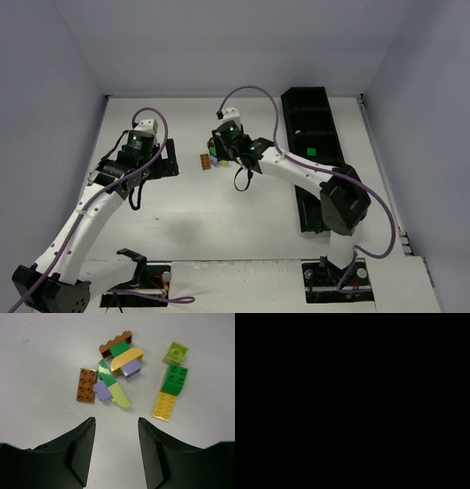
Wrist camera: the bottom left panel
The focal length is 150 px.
Which way is the brown plate at [87, 385], left or right of the gripper jaws? Tell me briefly.
Answer: Left for the brown plate at [87, 385].
Sideways, where's the green block at [175, 379] compared to the fingertips? Tell me briefly.
Answer: 98 millimetres right.
Project the fingertip-to-lime square at [175, 353] vector onto the approach axis: how long is it? Tell me briefly.
Answer: Looks like 150 millimetres.
Tell me the sideways offset of the legos at [121, 361] relative to the end effector. Tell me briefly.
Answer: 8 millimetres right, approximately.
